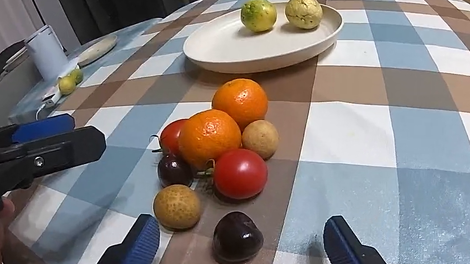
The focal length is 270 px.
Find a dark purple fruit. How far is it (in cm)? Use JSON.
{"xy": [239, 239], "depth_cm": 13.1}
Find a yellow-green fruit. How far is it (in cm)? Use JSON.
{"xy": [304, 12], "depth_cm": 29.6}
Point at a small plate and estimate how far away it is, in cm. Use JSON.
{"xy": [224, 46], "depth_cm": 34.3}
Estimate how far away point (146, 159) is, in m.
0.22
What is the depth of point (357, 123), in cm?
19.1
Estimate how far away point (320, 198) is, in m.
0.16
